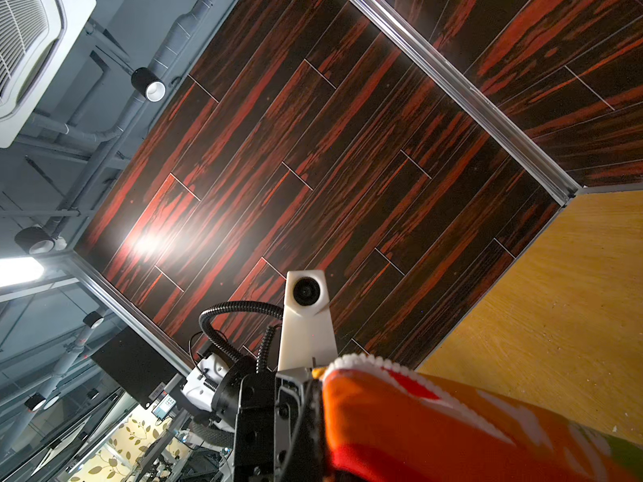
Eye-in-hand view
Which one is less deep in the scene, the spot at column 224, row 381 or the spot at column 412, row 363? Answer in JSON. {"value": "spot at column 224, row 381"}
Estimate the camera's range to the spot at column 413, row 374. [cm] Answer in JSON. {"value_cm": 9.6}
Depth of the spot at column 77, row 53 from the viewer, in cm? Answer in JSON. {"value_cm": 179.2}
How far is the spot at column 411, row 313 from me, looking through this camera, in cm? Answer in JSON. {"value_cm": 75.7}
